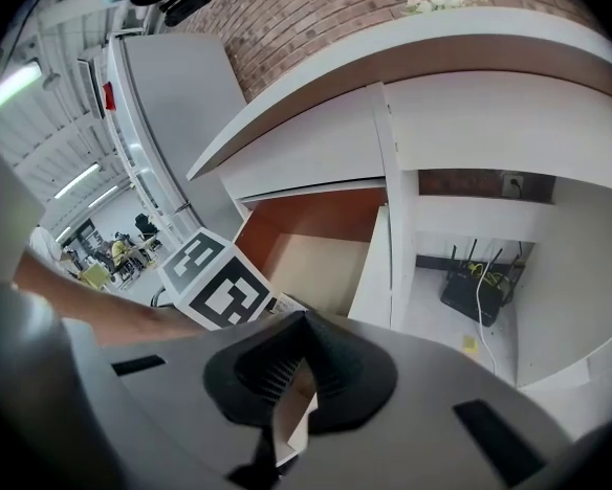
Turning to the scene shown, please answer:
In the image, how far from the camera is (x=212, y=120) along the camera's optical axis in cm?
51.5

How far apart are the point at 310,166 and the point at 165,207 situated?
0.805m

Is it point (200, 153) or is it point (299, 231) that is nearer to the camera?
point (299, 231)

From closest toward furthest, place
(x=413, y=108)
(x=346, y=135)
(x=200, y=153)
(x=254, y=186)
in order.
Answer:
(x=413, y=108) → (x=346, y=135) → (x=254, y=186) → (x=200, y=153)

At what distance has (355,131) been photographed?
0.113 m

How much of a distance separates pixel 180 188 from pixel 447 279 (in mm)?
1183

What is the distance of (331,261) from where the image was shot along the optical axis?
0.948ft

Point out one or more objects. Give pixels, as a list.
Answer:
- router (465, 291)

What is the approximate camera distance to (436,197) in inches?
17.29

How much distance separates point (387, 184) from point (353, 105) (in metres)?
0.076

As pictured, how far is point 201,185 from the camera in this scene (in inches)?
21.43

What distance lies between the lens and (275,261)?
37.9cm

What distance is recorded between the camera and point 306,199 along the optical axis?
220 millimetres

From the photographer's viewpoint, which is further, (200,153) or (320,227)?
(200,153)

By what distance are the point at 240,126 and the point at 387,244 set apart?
193 millimetres

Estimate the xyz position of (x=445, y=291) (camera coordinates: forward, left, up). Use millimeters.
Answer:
(542, -607, -209)

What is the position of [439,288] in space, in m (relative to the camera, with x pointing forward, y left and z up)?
(0.576, -0.601, -0.202)

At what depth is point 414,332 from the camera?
0.541 m
